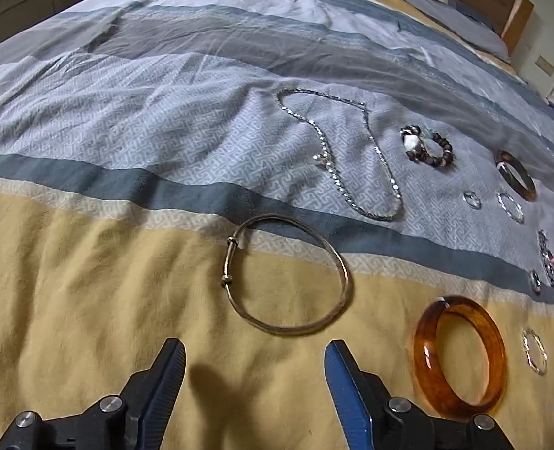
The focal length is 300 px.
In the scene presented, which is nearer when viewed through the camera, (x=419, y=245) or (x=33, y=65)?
(x=419, y=245)

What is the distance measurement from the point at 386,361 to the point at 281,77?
0.266 metres

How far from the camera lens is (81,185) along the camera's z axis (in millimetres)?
160

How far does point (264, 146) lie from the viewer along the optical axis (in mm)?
207

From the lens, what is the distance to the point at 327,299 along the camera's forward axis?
0.149 m

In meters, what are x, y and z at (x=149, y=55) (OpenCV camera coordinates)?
(-0.133, -0.193, 0.277)

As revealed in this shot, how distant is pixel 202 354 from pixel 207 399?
20 millimetres

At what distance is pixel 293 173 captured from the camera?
19.7 cm

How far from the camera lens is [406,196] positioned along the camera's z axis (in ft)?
0.688

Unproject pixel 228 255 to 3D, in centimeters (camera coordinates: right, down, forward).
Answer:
(-2.4, 1.5, 15.3)

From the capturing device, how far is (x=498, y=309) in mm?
167

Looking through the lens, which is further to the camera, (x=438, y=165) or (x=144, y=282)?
(x=438, y=165)

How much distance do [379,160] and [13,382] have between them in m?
0.279

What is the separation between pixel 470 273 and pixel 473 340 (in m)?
0.050

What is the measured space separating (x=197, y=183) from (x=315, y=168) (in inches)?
3.13

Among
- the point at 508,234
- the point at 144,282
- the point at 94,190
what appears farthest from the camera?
the point at 508,234

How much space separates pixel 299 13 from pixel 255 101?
0.407 metres

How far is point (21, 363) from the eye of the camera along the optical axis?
9.8 centimetres

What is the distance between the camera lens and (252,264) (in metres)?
0.154

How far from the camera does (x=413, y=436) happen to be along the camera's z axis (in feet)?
0.183

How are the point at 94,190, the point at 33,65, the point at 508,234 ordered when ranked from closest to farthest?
the point at 94,190 → the point at 508,234 → the point at 33,65

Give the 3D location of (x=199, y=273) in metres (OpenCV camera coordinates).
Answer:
(-0.038, 0.023, 0.144)
